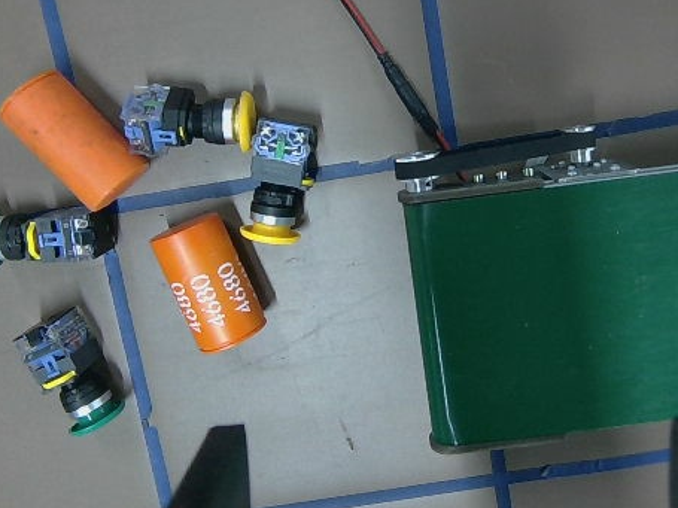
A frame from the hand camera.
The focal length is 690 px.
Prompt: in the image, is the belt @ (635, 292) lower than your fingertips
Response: No.

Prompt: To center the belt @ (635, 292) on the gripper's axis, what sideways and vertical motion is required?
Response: It's 12.1 centimetres right and 2.9 centimetres down in the gripper's frame.

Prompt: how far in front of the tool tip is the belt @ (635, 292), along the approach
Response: Roughly 23.8 centimetres ahead of the tips.

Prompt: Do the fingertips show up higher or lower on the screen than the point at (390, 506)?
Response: In the 2D image, the fingertips appear higher than the point at (390, 506).

